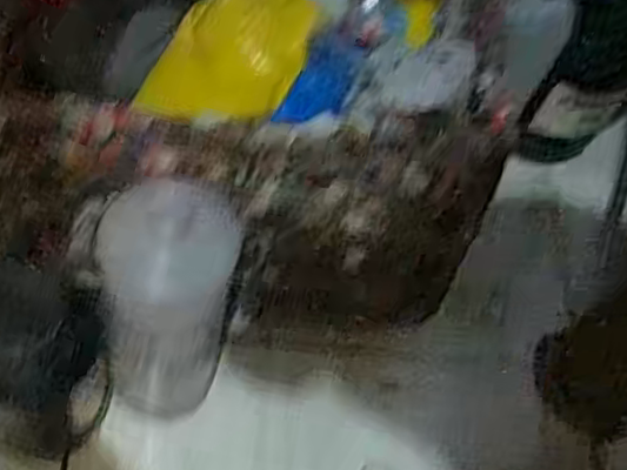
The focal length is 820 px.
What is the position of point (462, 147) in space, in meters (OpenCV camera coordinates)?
(0.082, -0.049, 0.497)

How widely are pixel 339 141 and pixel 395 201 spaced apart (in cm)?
6.2

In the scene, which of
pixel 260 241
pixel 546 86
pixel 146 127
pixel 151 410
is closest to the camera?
pixel 146 127

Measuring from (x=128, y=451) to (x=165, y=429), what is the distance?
3.2 cm

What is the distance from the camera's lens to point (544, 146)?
0.809 meters

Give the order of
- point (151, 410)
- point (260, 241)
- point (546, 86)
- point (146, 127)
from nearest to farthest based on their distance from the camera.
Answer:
1. point (146, 127)
2. point (260, 241)
3. point (151, 410)
4. point (546, 86)

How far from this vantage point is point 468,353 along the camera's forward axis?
711mm

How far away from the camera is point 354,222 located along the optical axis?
53.9 cm

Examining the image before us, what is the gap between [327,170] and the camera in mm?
497

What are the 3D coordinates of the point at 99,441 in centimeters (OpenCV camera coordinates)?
(-15.5, 15.1, 58.2)

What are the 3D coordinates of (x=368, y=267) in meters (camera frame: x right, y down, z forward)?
(0.036, 0.022, 0.584)

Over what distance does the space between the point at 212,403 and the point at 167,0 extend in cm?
29.4

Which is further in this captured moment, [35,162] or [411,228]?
[411,228]

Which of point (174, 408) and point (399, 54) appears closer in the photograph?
point (399, 54)

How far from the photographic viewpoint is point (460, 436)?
67.2 centimetres

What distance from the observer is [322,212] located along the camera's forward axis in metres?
0.522

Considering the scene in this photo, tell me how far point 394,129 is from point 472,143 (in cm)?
5.2

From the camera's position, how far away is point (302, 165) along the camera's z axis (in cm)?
49.6

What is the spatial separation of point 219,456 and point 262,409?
0.048 metres

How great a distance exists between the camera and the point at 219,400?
61.7 cm

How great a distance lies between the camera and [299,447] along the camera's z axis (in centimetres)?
62.6

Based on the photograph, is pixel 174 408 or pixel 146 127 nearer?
pixel 146 127

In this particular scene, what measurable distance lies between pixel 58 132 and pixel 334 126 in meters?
0.163
